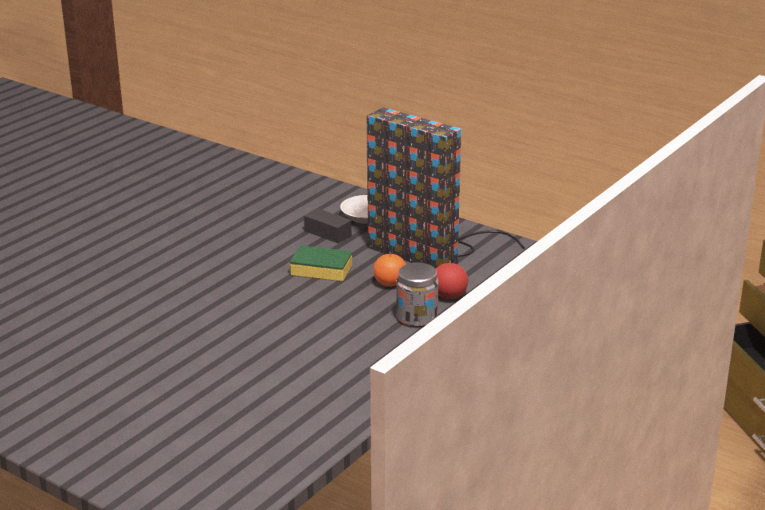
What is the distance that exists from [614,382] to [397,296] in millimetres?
496

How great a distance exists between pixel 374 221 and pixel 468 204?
6.128 ft

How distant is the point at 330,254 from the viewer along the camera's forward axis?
262.9cm

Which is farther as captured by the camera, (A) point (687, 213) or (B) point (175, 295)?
(B) point (175, 295)

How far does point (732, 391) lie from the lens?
132.74 inches

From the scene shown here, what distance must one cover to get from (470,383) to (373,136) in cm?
100.3

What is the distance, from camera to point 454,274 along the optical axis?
249.9cm

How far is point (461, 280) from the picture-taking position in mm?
2503

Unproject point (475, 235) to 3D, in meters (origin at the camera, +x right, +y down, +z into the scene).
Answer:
(0.194, -0.041, 2.769)

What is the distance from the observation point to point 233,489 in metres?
2.025

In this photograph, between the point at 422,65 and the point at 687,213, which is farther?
the point at 422,65

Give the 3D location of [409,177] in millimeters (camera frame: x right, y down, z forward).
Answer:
(52, -151, 2578)

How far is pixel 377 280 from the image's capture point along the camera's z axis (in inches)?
101.08

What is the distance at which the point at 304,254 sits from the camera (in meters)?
2.629

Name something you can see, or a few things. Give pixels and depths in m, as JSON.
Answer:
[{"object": "block", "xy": [327, 225], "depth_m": 2.737}, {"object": "sponge", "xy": [321, 263], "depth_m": 2.597}]

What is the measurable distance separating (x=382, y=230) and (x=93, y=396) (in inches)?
28.02

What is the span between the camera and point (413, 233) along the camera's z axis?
263.0cm

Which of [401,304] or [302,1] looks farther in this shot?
[302,1]
